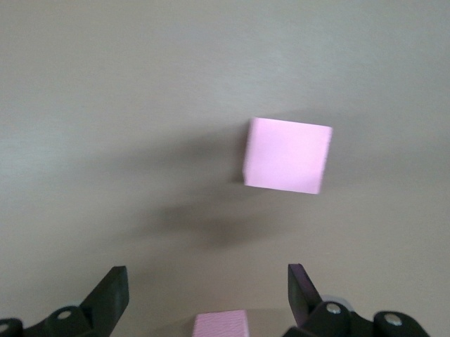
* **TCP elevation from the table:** 14.2 centimetres
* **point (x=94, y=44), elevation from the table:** 0.0 centimetres
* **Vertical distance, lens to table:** 29.0 centimetres
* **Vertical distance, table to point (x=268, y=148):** 5.2 centimetres
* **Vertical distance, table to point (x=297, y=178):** 5.3 centimetres
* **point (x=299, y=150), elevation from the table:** 5.2 centimetres
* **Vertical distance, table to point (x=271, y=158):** 5.2 centimetres
